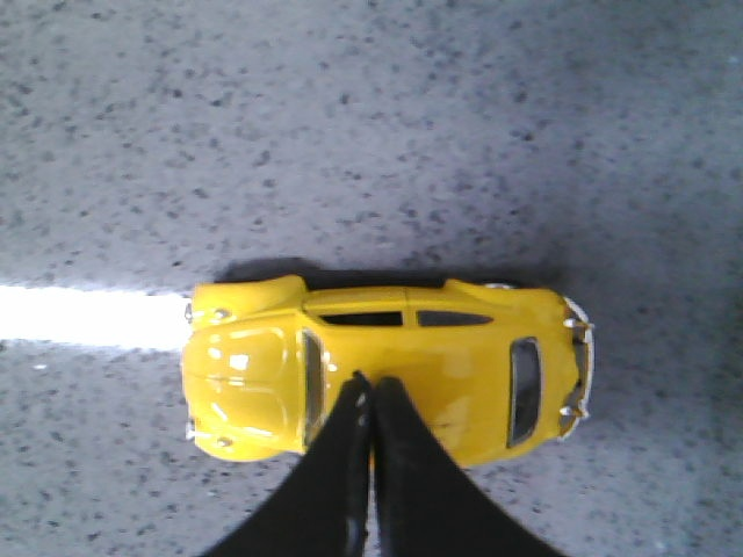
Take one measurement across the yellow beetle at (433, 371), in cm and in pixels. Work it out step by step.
Real size ≈ 10.6 cm
Endpoints: (181, 365), (591, 375)
Size in pixels = √((591 - 181)² + (375 - 365)²) = 410 px
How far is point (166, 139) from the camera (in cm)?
15.8
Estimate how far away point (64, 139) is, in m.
0.158
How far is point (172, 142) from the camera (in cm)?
15.8
